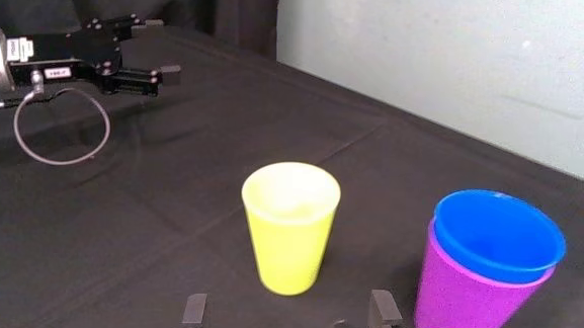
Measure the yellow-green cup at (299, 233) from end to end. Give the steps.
Real size ≈ 9.4 cm
Opposite edges: (284, 162), (311, 286)
Size in pixels = √((311 - 284)² + (286 - 162)²) = 127 px
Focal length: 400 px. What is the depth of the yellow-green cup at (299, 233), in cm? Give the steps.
Distance = focal length · real size / size in pixels = 400 · 9.4 / 127 = 29.6 cm
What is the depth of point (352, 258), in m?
0.33
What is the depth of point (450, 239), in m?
0.21
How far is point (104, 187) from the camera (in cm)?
40.6
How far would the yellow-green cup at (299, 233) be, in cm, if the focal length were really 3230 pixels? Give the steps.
Distance = focal length · real size / size in pixels = 3230 · 9.4 / 127 = 239.1 cm
